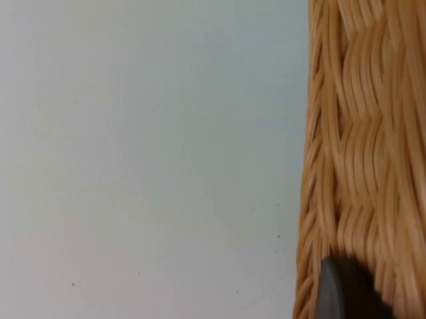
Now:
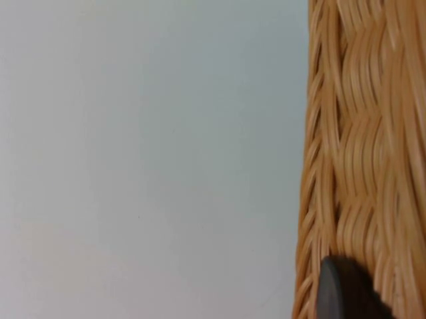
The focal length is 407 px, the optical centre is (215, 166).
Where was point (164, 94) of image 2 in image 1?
out of view
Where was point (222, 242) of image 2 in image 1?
[176, 128]
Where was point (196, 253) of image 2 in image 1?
[148, 140]
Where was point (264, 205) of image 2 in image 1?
[221, 85]
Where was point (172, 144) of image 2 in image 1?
[107, 16]
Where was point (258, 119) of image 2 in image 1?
out of view
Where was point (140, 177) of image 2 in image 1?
[72, 58]
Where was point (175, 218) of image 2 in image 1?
[120, 103]
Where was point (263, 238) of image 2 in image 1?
[222, 121]
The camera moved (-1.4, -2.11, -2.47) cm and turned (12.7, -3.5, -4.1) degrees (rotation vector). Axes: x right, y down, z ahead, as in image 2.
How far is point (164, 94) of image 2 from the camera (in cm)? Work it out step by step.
Match in image 1: out of view, so can't triangulate
Depth by eye: about 29.6 cm
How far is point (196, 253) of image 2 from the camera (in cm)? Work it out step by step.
Match in image 1: (148, 140)
Lens distortion: small
With the camera's turn undone = (148, 140) rotated by (-12.7, 3.5, 4.1) degrees = (172, 227)
Disparity in y = 227 - 253 = -26 px
Pixels from centre = 227 - 166 = 61 px
Depth = (focal length * move down - pixels from centre * move ahead) / disparity = (407 * (-2.11) - 61 * (-2.47)) / (-26) = (-858.77 - (-150.67)) / (-26) = -708.1 / (-26) = 27.2 cm
